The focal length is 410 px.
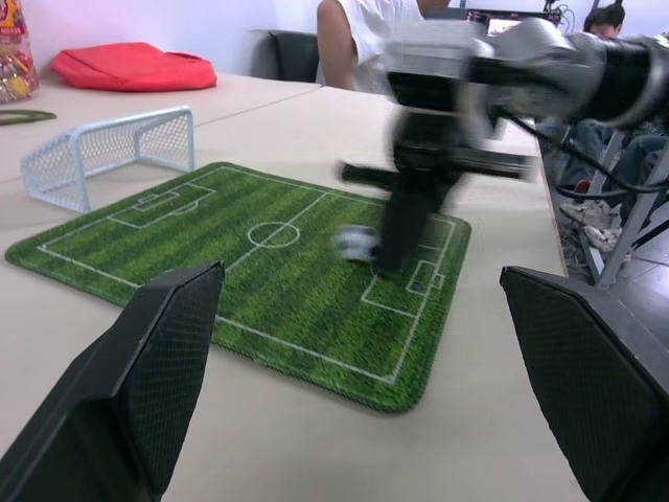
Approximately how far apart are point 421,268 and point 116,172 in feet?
0.880

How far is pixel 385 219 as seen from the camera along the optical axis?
23.6cm

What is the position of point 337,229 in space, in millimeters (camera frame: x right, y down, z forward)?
(2, -16, 283)

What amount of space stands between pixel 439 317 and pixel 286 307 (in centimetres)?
7.7

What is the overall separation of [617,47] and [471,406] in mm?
258

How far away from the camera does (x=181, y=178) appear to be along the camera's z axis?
0.343 metres

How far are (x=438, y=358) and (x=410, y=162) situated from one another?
0.120m

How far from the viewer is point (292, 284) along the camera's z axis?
221 mm

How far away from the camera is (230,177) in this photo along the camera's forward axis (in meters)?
0.353

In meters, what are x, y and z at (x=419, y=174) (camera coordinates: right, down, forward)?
(0.052, -0.048, 0.252)

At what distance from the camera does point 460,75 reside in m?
0.203

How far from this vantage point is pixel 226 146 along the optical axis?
43.7cm

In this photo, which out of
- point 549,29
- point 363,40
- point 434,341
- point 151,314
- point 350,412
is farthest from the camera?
point 363,40

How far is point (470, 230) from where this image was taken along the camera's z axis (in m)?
0.302

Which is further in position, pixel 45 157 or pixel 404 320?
pixel 45 157

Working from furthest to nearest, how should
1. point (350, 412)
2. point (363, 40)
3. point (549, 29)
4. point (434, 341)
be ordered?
point (363, 40) → point (549, 29) → point (434, 341) → point (350, 412)

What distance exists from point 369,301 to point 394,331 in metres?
0.025

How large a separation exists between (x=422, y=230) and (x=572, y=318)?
0.536 feet

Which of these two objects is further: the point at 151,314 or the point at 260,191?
the point at 260,191

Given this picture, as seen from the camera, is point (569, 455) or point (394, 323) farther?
point (394, 323)

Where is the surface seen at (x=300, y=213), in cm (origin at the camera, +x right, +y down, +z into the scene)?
(-2.4, -2.8, 30.1)

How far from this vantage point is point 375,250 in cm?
23.5

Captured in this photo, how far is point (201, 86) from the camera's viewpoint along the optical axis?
71.3 cm
